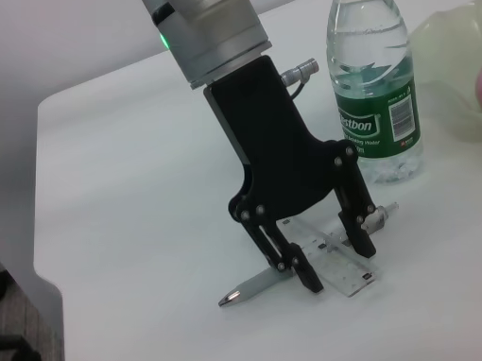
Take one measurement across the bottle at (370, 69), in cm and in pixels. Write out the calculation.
True size ~ 5.7 cm
Opposite edges: (330, 74), (412, 65)
Size in pixels = sqrt((412 - 330)**2 + (74 - 65)**2) = 82 px
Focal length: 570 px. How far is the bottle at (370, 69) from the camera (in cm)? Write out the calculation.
Distance from the camera = focal length * true size / size in pixels = 570 * 5.7 / 82 = 39.6 cm
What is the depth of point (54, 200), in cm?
57.1
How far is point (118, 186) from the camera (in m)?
0.560
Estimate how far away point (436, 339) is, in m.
0.330
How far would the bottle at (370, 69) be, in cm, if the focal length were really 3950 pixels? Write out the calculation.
Distance from the camera = focal length * true size / size in pixels = 3950 * 5.7 / 82 = 274.6 cm
